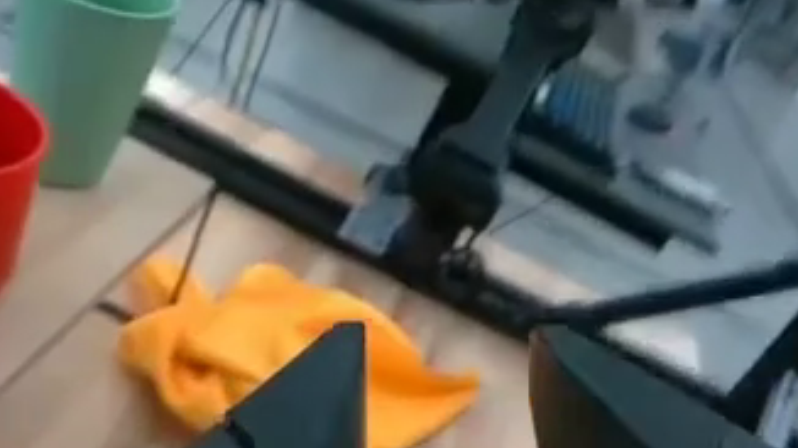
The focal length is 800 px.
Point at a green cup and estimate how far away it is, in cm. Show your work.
Location: (74, 40)
Edges: (15, 60), (149, 73)
Size in the image = √((149 - 15)² + (73 - 60)²) = 135 px
Actual size ≈ 7.1 cm
Depth = focal length × actual size / size in the image = 800 × 7.1 / 135 = 42.1 cm
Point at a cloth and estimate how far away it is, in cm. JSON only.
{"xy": [206, 343], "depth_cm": 64.9}
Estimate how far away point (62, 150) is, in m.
0.463
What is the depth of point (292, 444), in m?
0.070
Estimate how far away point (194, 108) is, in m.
1.122
